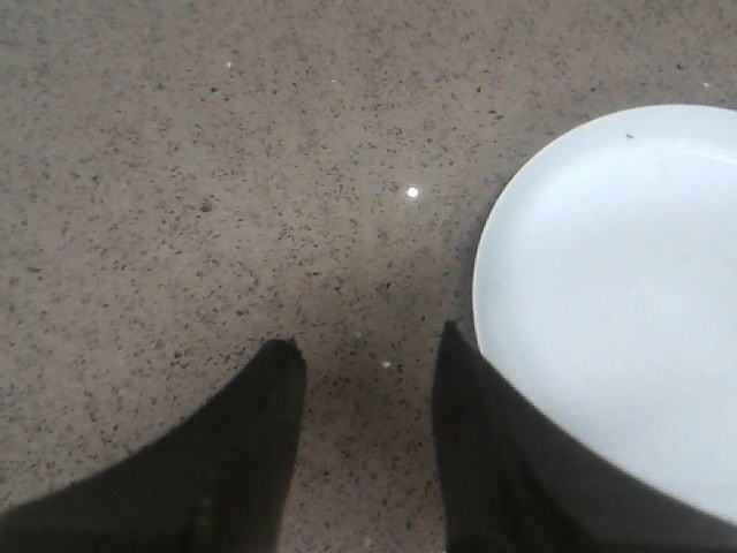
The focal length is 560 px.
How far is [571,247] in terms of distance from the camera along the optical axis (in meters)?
0.248

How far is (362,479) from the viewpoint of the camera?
22.4 cm

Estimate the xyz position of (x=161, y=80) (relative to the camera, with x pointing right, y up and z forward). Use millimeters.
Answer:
(-107, 88, 293)

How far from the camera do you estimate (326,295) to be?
250 millimetres

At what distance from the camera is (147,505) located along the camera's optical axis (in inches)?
2.47

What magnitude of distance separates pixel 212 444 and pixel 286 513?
0.529 ft

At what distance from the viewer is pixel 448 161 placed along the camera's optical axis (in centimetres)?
27.0

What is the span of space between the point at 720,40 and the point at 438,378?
0.261 metres

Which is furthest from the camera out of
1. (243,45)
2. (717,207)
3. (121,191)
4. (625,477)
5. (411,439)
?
(243,45)

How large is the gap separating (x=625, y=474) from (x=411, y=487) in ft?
0.529

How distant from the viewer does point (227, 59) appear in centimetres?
29.6

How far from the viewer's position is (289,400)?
10.8 centimetres

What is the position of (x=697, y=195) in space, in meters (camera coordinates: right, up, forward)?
(0.145, 0.025, 0.252)

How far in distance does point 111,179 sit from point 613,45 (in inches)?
10.13

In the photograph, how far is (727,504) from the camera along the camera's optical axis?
21.1cm

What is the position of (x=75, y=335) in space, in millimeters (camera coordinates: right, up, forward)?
(-129, -37, 250)

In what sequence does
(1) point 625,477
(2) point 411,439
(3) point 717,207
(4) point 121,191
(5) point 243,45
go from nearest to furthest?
(1) point 625,477 → (2) point 411,439 → (3) point 717,207 → (4) point 121,191 → (5) point 243,45

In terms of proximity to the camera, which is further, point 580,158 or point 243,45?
point 243,45

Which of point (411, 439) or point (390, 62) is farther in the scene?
point (390, 62)

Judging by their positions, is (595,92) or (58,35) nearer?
(595,92)

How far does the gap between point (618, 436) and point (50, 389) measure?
234mm

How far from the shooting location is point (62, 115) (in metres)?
0.289

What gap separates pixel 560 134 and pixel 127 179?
209mm
